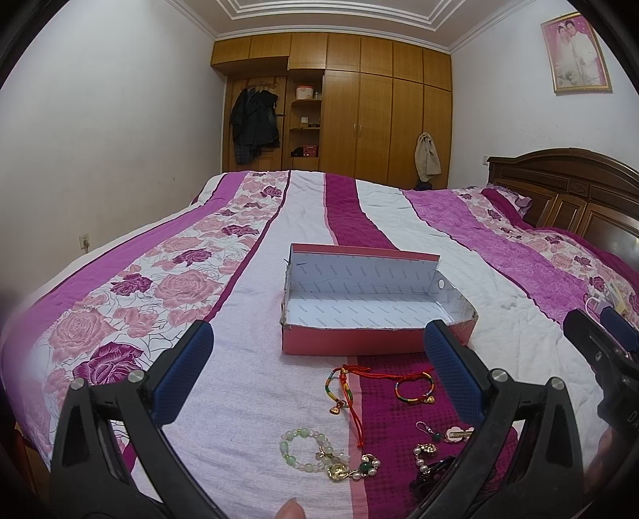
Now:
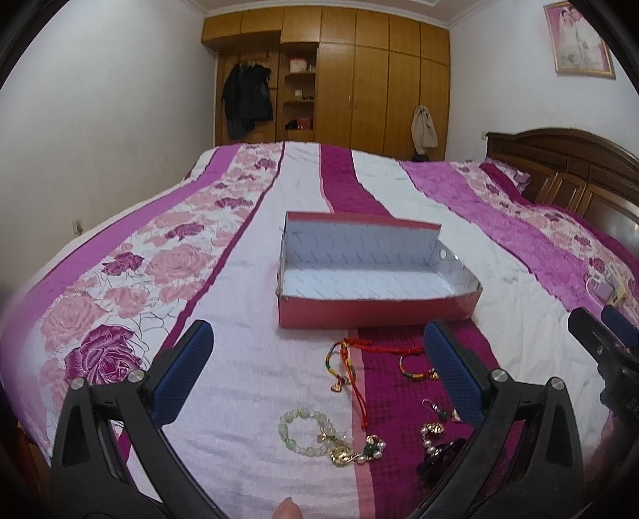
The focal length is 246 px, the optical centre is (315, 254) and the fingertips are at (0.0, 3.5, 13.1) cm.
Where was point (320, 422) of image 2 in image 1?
[319, 441]
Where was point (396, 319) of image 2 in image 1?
[394, 347]
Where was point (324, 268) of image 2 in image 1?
[326, 298]
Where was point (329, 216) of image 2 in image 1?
[332, 249]
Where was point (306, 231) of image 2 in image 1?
[310, 263]
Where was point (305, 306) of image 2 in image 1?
[307, 334]
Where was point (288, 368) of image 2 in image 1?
[290, 391]
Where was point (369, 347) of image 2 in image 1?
[367, 374]
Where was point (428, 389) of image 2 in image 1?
[423, 412]
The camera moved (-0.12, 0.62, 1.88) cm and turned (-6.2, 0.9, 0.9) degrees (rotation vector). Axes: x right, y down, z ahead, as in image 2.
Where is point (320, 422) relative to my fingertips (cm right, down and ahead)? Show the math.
Same point in image 1: (319, 441)
Lens distortion: too large to triangulate
Depth ≈ 17.4 cm
Right of the camera ≈ 0.5 cm
Down from the camera ≈ 14.3 cm
From the fingertips = (right, down, depth) - fingertips = (0.5, 14.3, 17.4) - (0.0, 3.5, 13.1) = (0.5, 10.8, 4.3) cm
Is that point where the fingertips would close? no
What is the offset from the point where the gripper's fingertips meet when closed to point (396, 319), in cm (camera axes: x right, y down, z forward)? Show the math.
Same point in image 1: (394, 347)
Lens distortion: small
Without the rotation = (394, 347) rotated by (6.2, -0.9, -0.9) degrees = (388, 316)
Parallax in x = 388 - 396 = -8 px, too small to triangulate
Depth ≈ 27.2 cm
Right of the camera ≈ 9.6 cm
Down from the camera ≈ 7.7 cm
From the fingertips = (right, down, depth) - fingertips = (9.6, 7.7, 27.2) - (0.0, 3.5, 13.1) = (9.6, 4.2, 14.1) cm
Is that point where the fingertips would close? no
